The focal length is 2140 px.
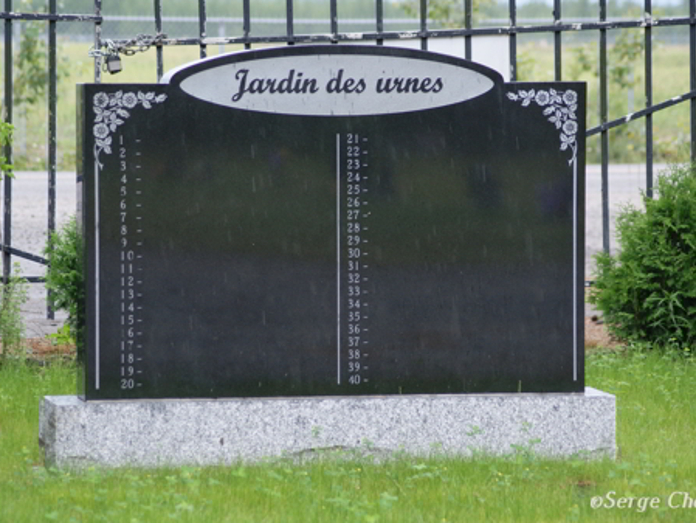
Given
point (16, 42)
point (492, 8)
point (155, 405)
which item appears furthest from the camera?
point (492, 8)

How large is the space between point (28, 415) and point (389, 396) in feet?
8.63

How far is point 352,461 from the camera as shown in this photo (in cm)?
1070

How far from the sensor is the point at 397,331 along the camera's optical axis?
1110 centimetres

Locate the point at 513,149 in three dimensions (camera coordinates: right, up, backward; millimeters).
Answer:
(871, 586, -11242)

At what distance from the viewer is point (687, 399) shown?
529 inches

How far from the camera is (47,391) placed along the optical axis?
13.7 meters

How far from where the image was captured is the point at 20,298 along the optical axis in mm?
15528

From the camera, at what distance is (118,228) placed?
1051cm

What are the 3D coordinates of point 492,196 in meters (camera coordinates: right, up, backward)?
(0.76, 0.34, -11.23)

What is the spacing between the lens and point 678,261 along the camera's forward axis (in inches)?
627

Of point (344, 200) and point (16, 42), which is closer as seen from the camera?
point (344, 200)

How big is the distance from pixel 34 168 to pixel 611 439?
28.4 metres

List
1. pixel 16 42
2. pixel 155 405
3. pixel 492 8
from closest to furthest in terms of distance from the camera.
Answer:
pixel 155 405 → pixel 16 42 → pixel 492 8

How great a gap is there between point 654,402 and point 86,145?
4606 millimetres

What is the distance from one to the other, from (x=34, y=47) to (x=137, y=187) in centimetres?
2776

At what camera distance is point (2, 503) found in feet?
29.1

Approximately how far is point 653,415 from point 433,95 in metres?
2.81

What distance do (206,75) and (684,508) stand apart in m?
3.27

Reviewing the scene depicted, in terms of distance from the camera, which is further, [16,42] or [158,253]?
[16,42]

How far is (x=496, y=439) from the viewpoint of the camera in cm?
1118

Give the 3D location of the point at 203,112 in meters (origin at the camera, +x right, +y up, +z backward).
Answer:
(-0.72, 0.75, -10.71)

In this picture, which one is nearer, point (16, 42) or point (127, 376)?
point (127, 376)
